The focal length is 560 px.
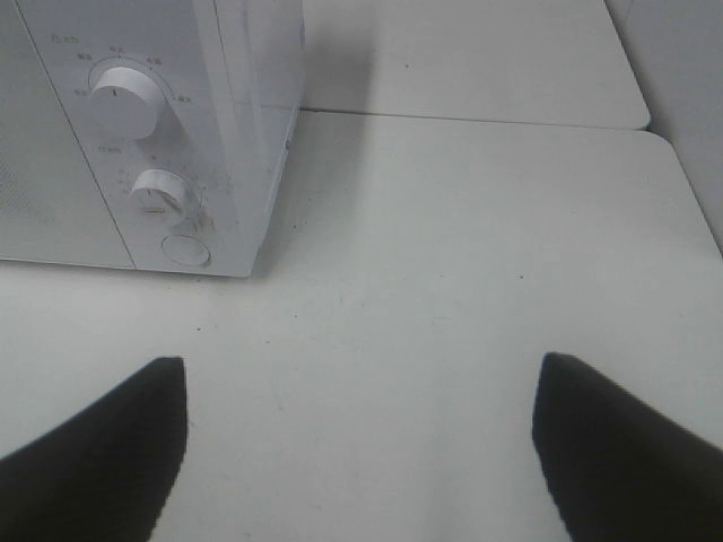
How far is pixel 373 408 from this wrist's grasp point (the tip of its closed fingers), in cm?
28.9

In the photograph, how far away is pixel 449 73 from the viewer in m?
0.673

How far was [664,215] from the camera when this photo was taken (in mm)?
533

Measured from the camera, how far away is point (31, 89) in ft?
1.075

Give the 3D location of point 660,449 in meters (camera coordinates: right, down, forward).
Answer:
(0.042, 0.028, 0.081)

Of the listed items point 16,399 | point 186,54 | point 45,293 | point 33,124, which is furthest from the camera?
point 45,293

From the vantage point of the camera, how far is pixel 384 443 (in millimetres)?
382

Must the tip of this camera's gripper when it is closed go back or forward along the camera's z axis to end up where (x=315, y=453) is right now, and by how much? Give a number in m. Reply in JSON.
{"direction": "forward", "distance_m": 0.256}

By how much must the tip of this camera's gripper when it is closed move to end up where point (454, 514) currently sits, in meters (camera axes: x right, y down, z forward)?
(0.058, 0.133, 0.233)

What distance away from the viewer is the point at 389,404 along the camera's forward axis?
400 millimetres

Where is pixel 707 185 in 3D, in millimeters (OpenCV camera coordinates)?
(327, -60, 539)

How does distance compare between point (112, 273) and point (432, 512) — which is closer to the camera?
point (432, 512)

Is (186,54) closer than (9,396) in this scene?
Yes

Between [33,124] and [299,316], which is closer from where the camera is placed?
[33,124]

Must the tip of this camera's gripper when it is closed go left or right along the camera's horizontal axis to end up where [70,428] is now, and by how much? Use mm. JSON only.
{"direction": "left", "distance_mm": 45}

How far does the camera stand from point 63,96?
1.081ft

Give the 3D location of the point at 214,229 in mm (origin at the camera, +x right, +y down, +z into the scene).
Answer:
(-106, -14, 407)

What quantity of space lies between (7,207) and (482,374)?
0.365 m

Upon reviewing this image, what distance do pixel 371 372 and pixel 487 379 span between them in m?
0.085

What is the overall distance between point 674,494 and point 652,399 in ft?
1.254

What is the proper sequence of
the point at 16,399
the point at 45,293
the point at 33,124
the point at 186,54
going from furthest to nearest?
the point at 45,293, the point at 16,399, the point at 33,124, the point at 186,54

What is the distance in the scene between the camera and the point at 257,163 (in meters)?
0.431

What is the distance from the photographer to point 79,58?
30.9cm

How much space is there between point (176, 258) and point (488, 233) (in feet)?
0.881

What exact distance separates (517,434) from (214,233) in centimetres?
25.6

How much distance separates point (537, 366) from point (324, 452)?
16.9 centimetres

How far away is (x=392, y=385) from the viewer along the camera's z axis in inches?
16.13
